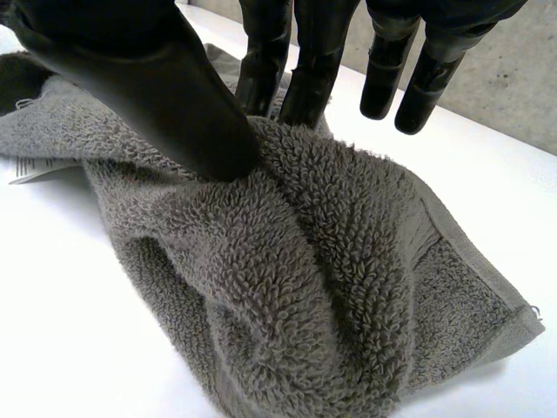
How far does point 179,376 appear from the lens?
0.721 feet

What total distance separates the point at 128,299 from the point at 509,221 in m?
0.39

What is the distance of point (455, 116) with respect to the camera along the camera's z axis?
574mm

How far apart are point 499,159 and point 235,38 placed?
1.783ft

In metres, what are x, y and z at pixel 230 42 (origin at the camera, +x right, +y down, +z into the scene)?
(-0.092, -0.332, 0.692)

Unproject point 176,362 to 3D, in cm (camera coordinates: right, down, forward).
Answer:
(-6.5, 10.3, 22.5)

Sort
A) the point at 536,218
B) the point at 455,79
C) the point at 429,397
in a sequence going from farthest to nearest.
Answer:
the point at 455,79 > the point at 536,218 > the point at 429,397

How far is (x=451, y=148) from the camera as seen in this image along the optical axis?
1.566ft

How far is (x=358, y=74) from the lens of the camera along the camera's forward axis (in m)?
0.66

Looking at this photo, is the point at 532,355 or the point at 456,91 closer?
the point at 532,355

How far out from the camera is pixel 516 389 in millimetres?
241

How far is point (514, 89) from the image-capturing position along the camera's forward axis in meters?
0.52

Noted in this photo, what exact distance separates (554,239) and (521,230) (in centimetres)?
3.3

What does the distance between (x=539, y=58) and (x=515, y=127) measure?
0.327 feet

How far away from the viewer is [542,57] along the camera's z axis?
0.49m

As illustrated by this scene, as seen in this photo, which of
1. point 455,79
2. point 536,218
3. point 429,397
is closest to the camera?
point 429,397

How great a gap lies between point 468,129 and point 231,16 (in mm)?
617

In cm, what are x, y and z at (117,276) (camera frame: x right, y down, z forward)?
(-12.1, 5.4, 26.2)

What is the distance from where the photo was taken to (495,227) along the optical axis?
0.36 m

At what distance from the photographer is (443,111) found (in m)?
0.58

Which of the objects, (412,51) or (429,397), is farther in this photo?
(412,51)

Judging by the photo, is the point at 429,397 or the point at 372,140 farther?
the point at 372,140

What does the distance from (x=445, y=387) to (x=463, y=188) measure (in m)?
0.25
